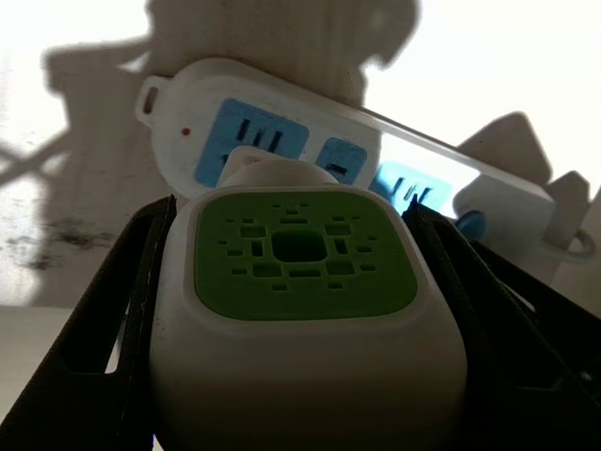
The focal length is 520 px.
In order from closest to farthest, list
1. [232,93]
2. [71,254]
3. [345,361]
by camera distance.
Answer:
[345,361]
[232,93]
[71,254]

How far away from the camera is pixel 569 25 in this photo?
0.747 feet

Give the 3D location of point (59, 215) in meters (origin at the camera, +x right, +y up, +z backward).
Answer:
(-0.105, 0.004, -0.218)

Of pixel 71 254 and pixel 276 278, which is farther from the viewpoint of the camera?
pixel 71 254

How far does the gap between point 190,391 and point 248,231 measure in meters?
0.030

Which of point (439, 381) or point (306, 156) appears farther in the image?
point (306, 156)

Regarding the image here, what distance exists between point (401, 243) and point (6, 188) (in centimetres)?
18.3

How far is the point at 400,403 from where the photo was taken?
7.3 cm

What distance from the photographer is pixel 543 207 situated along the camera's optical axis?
0.773 ft

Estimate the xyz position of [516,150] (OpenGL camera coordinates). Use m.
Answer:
(0.097, 0.034, -0.248)

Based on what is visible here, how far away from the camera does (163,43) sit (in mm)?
195

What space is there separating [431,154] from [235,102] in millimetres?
81

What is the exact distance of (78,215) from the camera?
0.220 meters

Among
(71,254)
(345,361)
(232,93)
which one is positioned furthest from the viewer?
(71,254)

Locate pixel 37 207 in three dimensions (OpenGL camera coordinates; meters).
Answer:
(-0.113, 0.008, -0.214)

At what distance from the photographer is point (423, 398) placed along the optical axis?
0.074 meters

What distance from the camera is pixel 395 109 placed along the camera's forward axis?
0.743ft

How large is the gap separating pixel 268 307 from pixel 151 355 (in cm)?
1.9

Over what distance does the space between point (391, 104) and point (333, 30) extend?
40 mm

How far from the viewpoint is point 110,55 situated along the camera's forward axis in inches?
7.57

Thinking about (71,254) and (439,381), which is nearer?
(439,381)

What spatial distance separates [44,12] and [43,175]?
64 mm

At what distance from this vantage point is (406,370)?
0.241 feet
